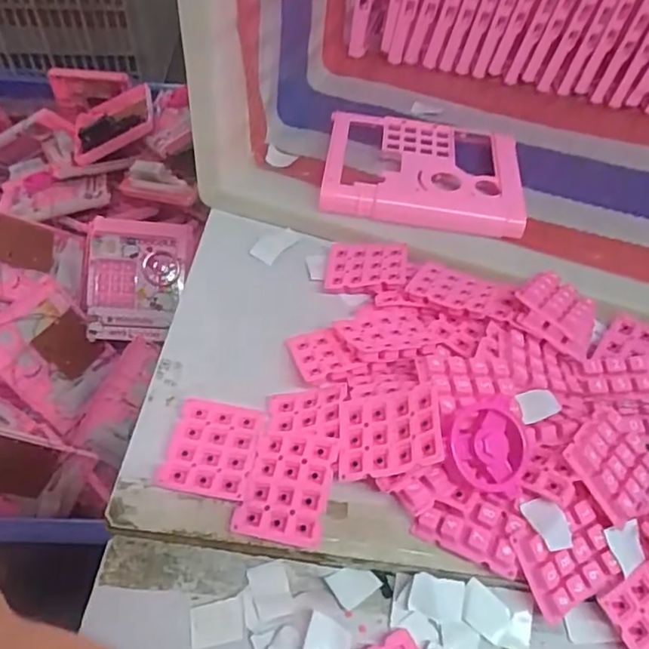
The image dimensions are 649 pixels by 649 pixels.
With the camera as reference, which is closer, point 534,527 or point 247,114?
point 534,527

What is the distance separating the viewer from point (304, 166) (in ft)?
1.656

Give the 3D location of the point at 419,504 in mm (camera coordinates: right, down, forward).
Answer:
(53, 99, 323)

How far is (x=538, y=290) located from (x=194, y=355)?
0.785ft

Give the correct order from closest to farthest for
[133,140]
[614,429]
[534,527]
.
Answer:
[534,527] < [614,429] < [133,140]

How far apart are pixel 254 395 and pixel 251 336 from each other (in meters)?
0.056

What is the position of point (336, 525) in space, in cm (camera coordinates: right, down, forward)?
(0.7, 11.4, 33.3)

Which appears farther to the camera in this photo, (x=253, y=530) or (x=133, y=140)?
(x=133, y=140)

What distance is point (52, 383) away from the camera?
757mm

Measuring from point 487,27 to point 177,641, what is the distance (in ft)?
1.982

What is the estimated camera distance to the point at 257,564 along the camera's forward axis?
0.327 metres

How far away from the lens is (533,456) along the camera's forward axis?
341 millimetres

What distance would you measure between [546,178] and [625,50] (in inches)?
6.75

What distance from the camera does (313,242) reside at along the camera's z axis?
1.558ft

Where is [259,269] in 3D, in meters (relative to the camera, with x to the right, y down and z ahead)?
(-0.050, -0.043, 0.457)

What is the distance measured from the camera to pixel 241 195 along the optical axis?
1.587 ft

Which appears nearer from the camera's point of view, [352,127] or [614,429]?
[614,429]

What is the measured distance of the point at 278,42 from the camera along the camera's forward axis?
484mm

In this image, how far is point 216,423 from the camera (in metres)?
0.358

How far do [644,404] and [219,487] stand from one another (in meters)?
0.267

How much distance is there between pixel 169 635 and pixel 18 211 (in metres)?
0.714

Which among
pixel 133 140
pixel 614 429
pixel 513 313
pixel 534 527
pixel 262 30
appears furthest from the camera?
pixel 133 140

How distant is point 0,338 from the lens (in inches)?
28.45
